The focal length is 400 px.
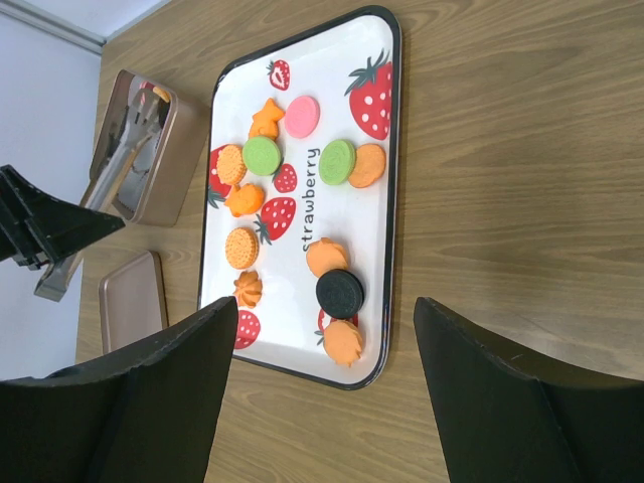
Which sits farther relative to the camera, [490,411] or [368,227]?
[368,227]

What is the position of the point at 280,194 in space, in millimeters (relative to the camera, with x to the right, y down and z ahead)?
(-51, -55, 436)

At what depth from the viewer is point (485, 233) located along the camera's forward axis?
304mm

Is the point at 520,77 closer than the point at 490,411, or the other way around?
the point at 490,411

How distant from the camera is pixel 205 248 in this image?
491mm

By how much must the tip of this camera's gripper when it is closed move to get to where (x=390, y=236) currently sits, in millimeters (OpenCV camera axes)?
(56, -23, 188)

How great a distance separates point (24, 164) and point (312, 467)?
2.403 feet

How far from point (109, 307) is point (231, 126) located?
0.402 metres

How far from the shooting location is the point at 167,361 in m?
0.084

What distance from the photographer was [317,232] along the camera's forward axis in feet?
1.310

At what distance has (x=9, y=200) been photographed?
0.373m

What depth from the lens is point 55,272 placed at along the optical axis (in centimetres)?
41.4

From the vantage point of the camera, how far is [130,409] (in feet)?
0.224

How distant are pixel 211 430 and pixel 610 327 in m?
0.257

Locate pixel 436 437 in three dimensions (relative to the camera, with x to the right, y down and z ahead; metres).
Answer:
(0.088, 0.156, 0.315)

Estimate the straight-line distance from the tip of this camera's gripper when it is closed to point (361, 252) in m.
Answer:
0.218

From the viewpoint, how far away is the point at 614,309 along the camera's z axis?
0.251m

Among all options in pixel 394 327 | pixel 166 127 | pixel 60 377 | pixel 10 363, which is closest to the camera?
pixel 60 377

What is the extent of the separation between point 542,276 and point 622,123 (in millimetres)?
112

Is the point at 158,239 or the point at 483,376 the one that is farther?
the point at 158,239

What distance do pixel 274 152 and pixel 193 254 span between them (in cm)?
19.8

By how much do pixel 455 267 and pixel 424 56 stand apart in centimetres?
18.8

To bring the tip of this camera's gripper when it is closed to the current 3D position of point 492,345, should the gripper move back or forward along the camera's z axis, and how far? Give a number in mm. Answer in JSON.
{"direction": "back", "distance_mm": 57}

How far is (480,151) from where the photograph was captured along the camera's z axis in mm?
310

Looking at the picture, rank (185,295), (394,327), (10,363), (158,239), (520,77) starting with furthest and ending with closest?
1. (10,363)
2. (158,239)
3. (185,295)
4. (394,327)
5. (520,77)

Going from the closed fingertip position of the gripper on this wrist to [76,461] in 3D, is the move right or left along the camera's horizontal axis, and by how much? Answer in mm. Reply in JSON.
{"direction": "left", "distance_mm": 36}

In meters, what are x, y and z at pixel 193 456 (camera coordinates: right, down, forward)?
(-0.034, 0.055, 0.101)
